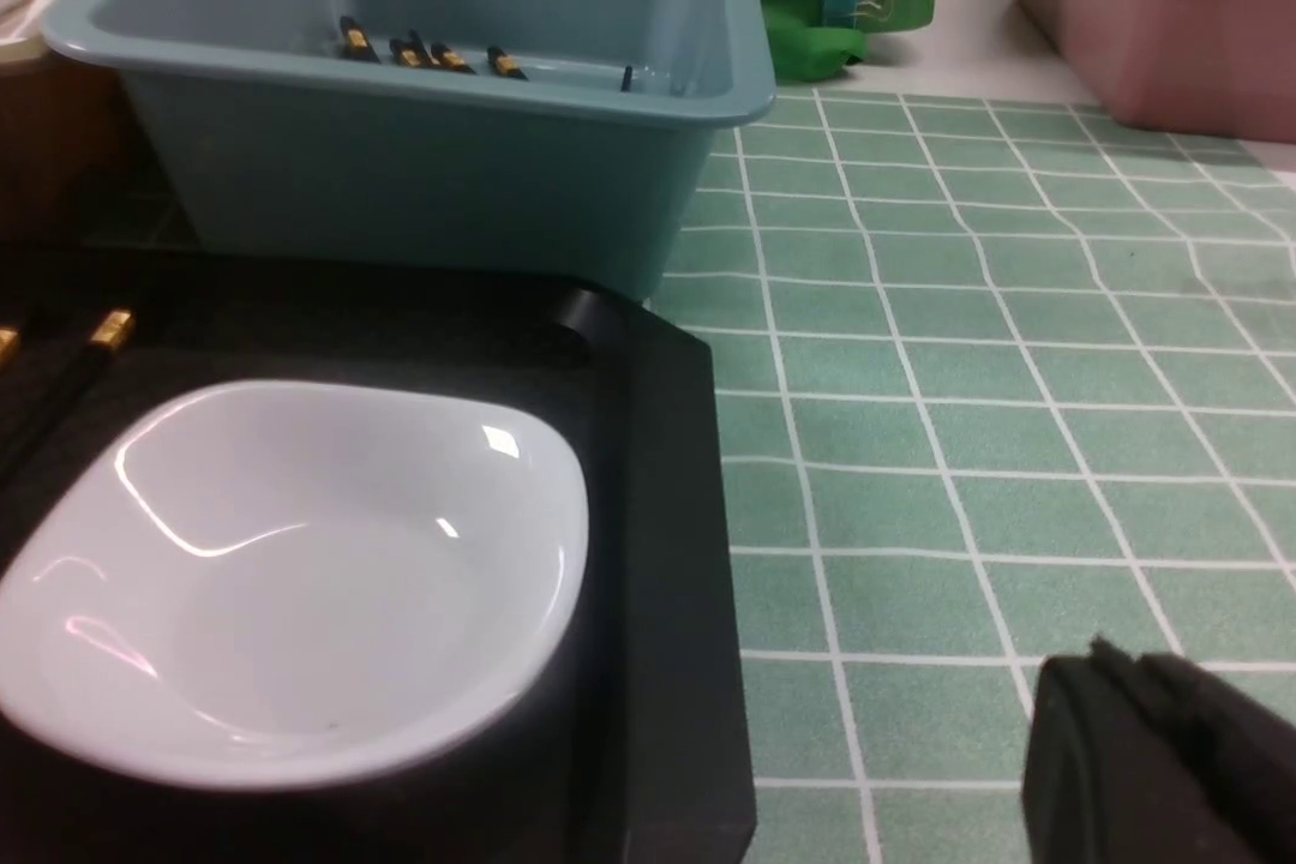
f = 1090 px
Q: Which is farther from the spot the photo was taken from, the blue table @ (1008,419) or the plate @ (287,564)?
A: It would be the blue table.
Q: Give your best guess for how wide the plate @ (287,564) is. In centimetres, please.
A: 13.0 cm, roughly.
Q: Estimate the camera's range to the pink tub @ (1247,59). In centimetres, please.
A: Estimated at 59.8 cm.
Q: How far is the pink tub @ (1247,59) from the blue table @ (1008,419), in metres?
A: It comes to 0.344 m.
